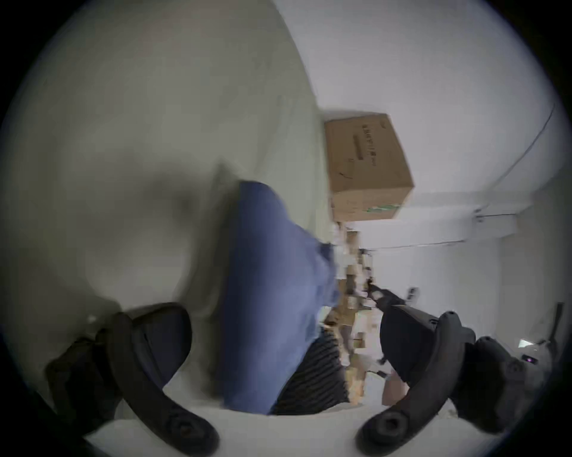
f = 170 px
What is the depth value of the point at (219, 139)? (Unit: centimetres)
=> About 10.0 centimetres.
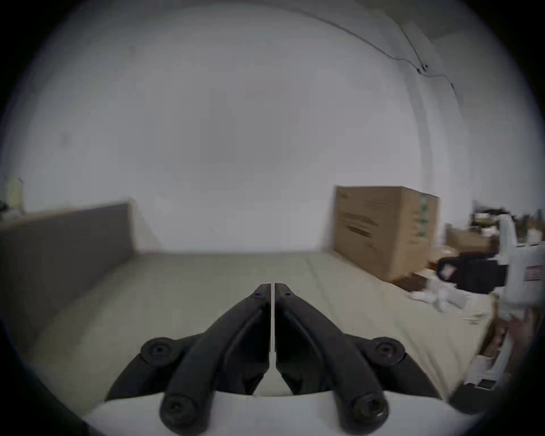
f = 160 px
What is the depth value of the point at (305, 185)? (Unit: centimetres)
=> About 113.8 centimetres.
